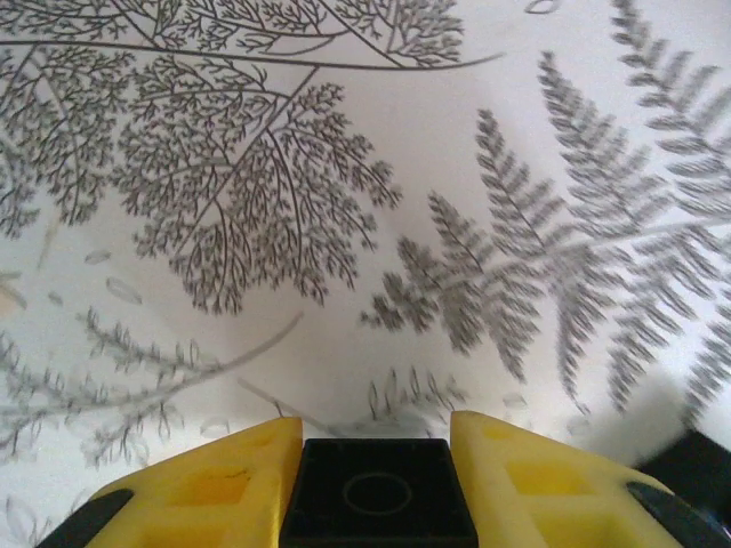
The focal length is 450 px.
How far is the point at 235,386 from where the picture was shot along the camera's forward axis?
106 mm

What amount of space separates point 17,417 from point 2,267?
0.037 m

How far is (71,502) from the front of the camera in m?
0.110

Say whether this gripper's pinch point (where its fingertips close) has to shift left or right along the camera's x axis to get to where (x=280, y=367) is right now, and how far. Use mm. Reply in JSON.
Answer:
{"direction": "left", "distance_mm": 23}

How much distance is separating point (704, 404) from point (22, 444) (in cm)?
16.5

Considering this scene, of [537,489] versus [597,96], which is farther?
[597,96]

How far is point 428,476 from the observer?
83 millimetres

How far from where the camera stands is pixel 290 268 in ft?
0.334

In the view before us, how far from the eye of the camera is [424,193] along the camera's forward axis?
99 millimetres

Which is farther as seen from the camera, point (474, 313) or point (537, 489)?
point (474, 313)

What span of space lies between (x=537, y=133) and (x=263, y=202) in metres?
0.063

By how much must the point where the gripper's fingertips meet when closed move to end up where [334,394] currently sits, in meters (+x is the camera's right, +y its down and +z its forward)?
(-0.010, -0.006, 0.012)

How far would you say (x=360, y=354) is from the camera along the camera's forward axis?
0.104 m

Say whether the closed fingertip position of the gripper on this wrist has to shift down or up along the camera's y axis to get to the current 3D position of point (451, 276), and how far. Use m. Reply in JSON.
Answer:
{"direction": "up", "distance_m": 0.034}

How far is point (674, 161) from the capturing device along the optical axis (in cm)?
9.8

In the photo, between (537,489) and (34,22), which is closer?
(537,489)

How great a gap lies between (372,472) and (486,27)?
0.094m

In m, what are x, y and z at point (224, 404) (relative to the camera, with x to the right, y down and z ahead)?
(-0.035, 0.031, 0.106)

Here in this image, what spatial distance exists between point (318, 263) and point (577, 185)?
61 mm

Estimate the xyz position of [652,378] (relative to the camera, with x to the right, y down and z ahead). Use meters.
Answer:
(0.067, 0.025, 0.104)

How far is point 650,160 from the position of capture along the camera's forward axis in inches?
3.85

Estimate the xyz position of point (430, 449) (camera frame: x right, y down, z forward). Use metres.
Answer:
(0.012, 0.035, 0.090)

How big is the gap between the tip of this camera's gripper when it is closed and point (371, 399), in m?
0.013

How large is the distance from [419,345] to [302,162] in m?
0.049

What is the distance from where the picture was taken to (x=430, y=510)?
7.5 cm
